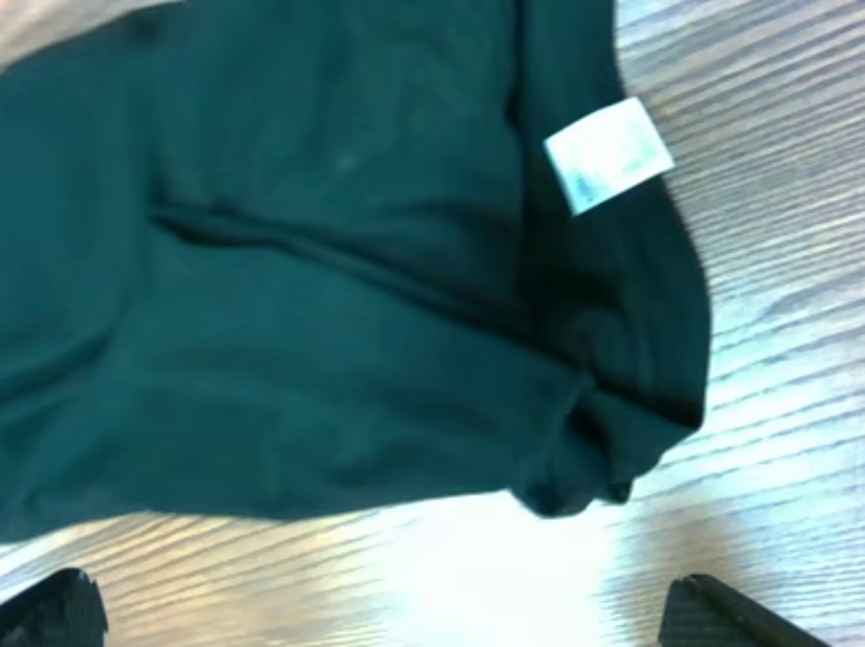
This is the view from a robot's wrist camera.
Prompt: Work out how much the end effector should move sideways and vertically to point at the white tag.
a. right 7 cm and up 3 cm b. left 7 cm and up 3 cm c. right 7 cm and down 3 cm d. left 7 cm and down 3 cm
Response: a. right 7 cm and up 3 cm

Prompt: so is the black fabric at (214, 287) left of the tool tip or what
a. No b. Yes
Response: b. Yes

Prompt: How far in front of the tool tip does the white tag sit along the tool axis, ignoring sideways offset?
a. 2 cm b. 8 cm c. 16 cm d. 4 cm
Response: c. 16 cm

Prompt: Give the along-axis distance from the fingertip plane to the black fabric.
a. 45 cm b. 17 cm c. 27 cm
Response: b. 17 cm

